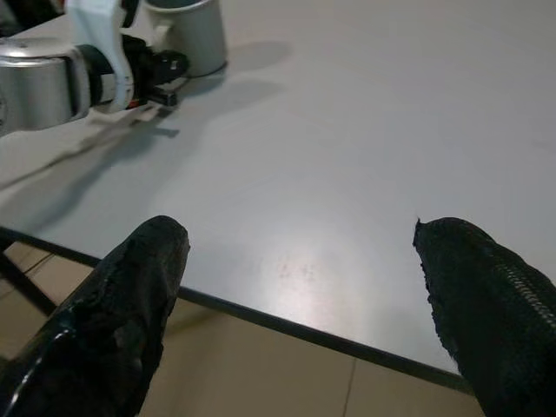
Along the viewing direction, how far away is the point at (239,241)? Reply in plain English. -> Roughly 263 millimeters from the viewpoint.
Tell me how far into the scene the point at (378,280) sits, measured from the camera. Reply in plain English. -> I'd estimate 231 millimeters.
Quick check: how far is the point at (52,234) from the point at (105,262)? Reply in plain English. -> Straight line: 263 millimeters.
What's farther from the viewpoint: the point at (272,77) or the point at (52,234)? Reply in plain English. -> The point at (272,77).
